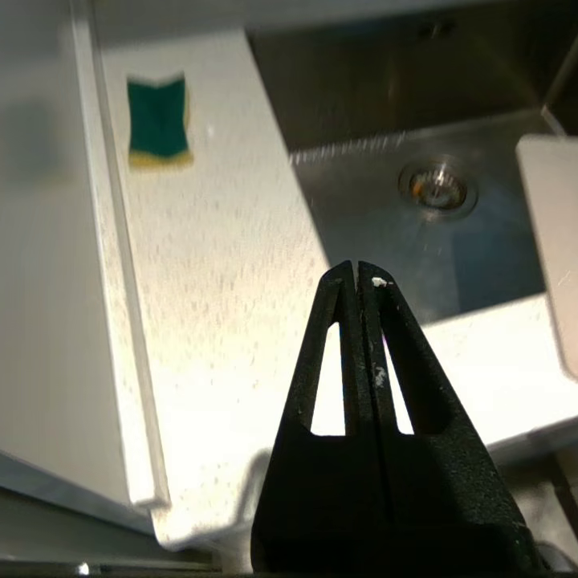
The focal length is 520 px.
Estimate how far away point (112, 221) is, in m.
0.399
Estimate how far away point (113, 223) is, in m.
0.398
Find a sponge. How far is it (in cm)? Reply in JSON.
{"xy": [157, 101], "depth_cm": 48.4}
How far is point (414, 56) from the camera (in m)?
0.690
